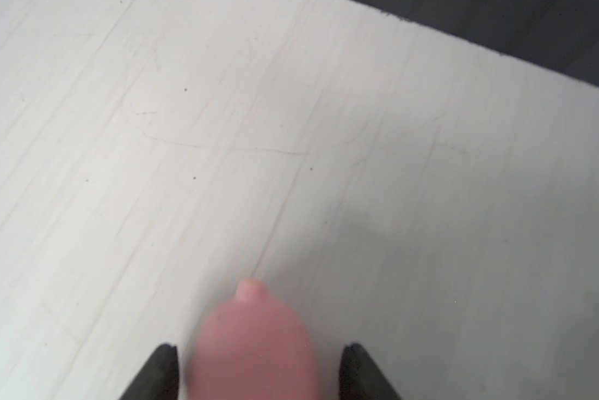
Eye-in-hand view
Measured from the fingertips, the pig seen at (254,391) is 0.019 m away.
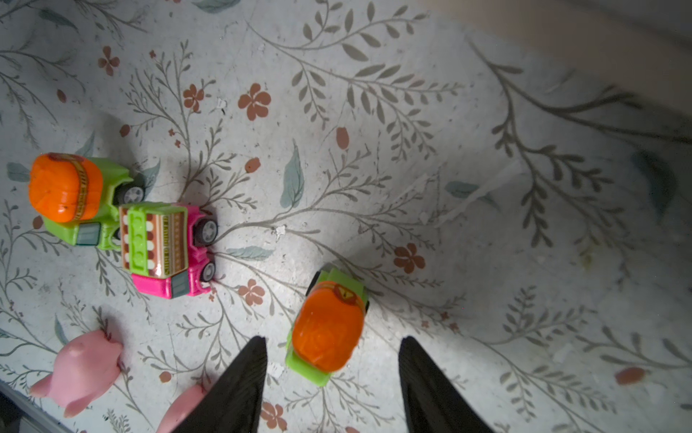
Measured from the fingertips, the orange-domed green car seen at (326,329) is 0.009 m away.
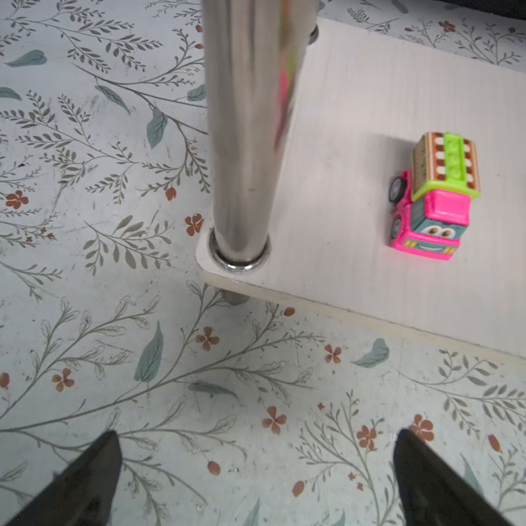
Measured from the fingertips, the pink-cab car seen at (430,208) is 0.119 m away.
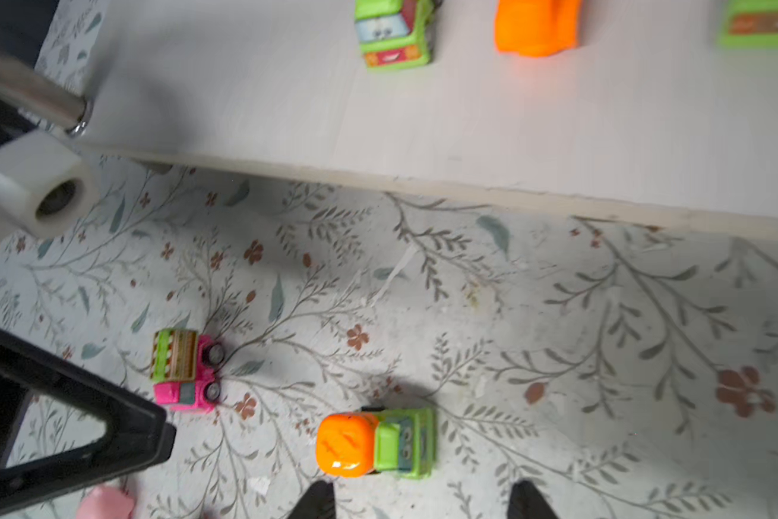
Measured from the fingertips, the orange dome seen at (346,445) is 0.093 m away.
